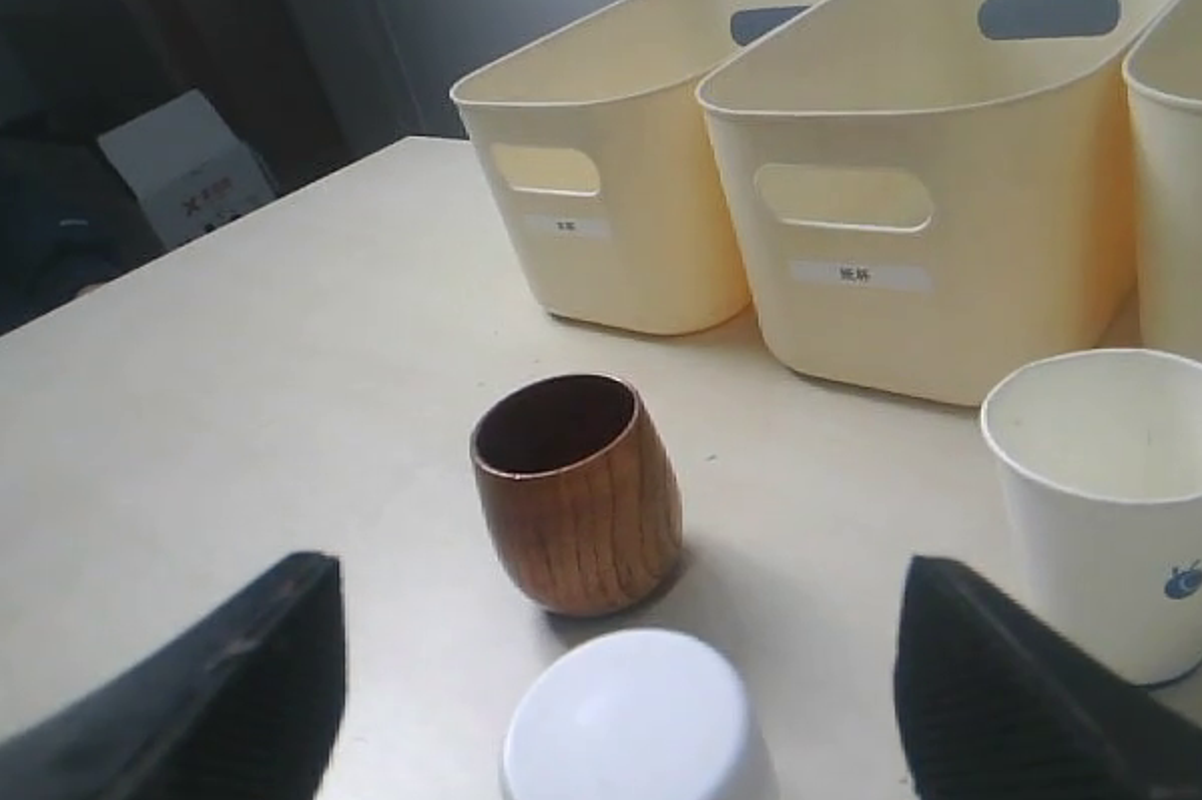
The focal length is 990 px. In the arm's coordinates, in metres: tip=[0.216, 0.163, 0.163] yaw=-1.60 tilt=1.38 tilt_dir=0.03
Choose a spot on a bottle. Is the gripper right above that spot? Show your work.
Bottle: pixel (637, 762)
Where the gripper would land: (686, 785)
Offset right in the image ~ -0.007 m
Offset up in the image ~ 0.005 m
Image right, in the arm's axes = (cos(yaw), sin(yaw)) = (cos(-1.60), sin(-1.60)) = (-0.029, -1.000)
Image up, in the arm's axes = (-sin(yaw), cos(yaw)) = (1.000, -0.029)
Move = offset right * image right + offset up * image up = -0.007 * (-0.029, -1.000) + 0.005 * (1.000, -0.029) = (0.005, 0.007) m
Goal = tip + move = (0.216, 0.163) + (0.005, 0.007) = (0.221, 0.170) m
Length of the move = sqrt(0.005**2 + 0.007**2) = 0.009 m
Lined up (within 0.02 m)? 0.009 < 0.02, so yes
